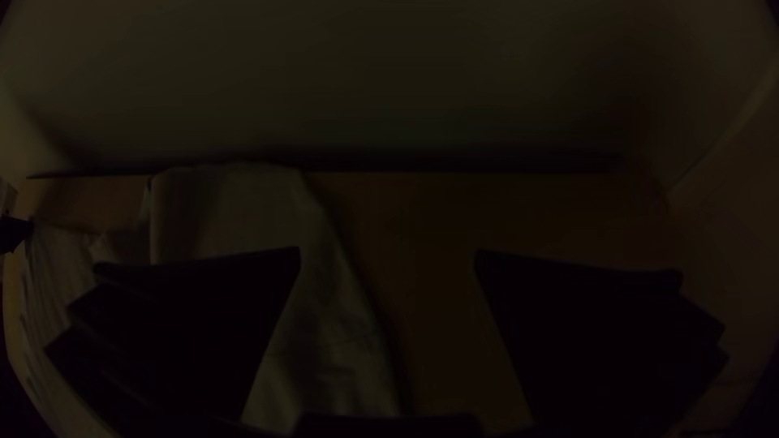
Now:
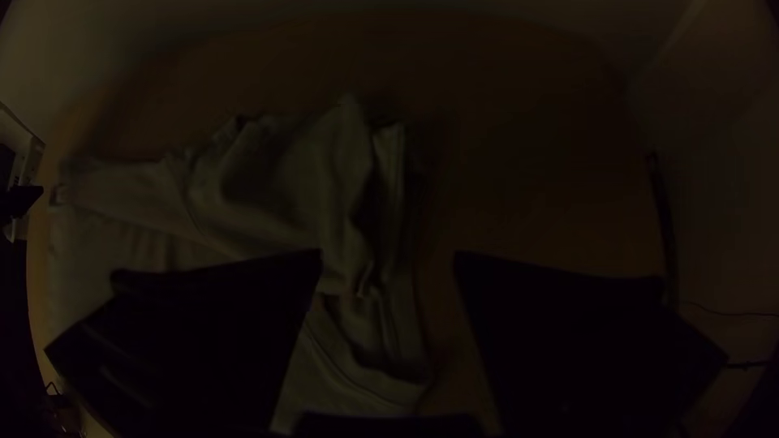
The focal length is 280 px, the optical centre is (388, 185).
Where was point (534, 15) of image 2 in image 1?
[604, 148]
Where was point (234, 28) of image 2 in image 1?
[173, 154]
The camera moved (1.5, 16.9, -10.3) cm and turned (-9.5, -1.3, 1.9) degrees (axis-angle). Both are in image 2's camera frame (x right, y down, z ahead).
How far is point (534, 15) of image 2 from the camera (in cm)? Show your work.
Same point in image 1: (604, 148)
Lens distortion: too large to triangulate
Depth ≈ 31.5 cm
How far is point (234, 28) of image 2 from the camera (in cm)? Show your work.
Same point in image 1: (173, 154)
Lens distortion: too large to triangulate
Depth ≈ 31.3 cm
